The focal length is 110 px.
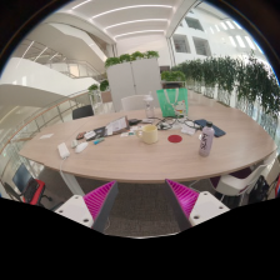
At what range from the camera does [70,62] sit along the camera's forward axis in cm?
305.3

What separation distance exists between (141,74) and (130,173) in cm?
311.0

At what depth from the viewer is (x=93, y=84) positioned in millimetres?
3106

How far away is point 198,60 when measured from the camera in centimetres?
285.9

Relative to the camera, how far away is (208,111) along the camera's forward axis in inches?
40.02

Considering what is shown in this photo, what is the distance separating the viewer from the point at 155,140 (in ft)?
2.14

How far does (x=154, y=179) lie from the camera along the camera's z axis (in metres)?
0.42

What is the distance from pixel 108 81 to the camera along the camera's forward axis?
318.2cm

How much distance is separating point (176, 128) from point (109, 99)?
3.05 m

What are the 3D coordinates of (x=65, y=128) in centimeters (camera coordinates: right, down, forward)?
(-103.8, -15.6, 124.4)

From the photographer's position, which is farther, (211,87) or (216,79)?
(211,87)

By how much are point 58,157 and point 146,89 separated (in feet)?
9.88

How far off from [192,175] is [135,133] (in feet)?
1.66

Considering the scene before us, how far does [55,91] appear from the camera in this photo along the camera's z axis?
2.71 meters

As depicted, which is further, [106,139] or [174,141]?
[106,139]

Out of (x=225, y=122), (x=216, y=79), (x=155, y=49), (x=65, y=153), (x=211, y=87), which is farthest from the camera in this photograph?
(x=155, y=49)

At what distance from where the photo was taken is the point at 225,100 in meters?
2.28

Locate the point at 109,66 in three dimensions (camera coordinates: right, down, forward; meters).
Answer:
(-0.953, -2.206, 2.681)

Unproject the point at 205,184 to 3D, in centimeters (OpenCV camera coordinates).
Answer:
(93.6, 64.9, 127.0)

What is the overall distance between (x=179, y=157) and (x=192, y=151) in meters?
0.09

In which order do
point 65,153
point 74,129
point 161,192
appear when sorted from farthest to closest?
point 161,192 > point 74,129 > point 65,153

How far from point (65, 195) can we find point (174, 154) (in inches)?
74.54

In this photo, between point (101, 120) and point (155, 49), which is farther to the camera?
point (155, 49)
